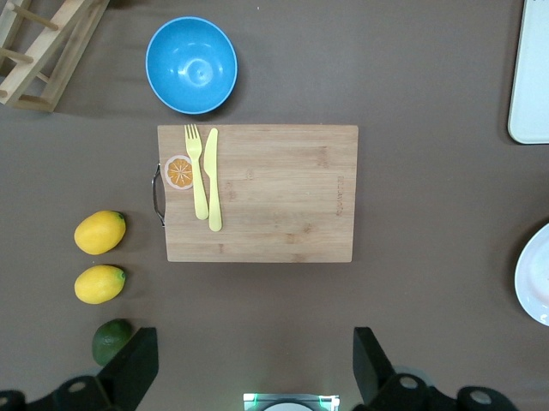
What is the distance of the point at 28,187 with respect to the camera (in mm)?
572

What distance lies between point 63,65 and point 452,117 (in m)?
0.629

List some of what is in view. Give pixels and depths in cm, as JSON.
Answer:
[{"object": "blue bowl", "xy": [190, 64], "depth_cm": 51.9}, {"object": "wooden cutting board", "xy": [274, 197], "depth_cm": 56.3}, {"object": "yellow fork", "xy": [196, 175], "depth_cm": 54.8}]

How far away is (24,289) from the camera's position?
61.3 cm

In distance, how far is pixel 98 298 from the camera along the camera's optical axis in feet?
1.850

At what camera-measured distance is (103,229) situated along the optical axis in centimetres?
53.8

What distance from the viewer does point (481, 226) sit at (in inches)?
23.07

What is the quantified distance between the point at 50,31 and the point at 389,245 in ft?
2.029

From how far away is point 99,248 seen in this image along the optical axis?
1.797ft

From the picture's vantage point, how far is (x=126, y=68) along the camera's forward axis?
20.91 inches

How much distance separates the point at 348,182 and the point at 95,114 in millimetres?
435

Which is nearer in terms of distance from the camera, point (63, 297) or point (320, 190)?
point (320, 190)

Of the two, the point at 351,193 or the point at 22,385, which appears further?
the point at 22,385

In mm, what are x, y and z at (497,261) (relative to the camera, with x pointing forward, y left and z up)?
(600, -402, -96)

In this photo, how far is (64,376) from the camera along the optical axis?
653 mm

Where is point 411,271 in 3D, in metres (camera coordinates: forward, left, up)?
(0.604, -0.245, -0.115)

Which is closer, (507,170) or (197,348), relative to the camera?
(507,170)

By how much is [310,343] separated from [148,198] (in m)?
0.403
